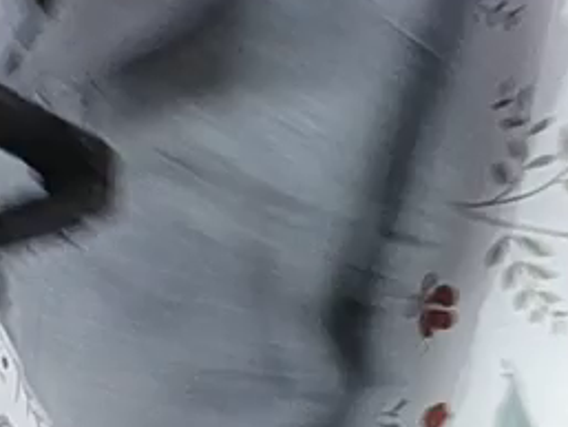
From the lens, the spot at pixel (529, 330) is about 0.172 m away.
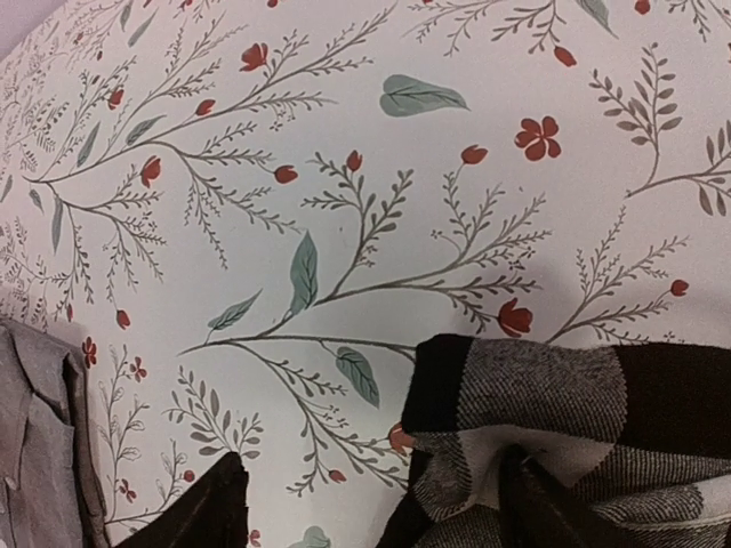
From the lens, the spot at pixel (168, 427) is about 0.153 m away.
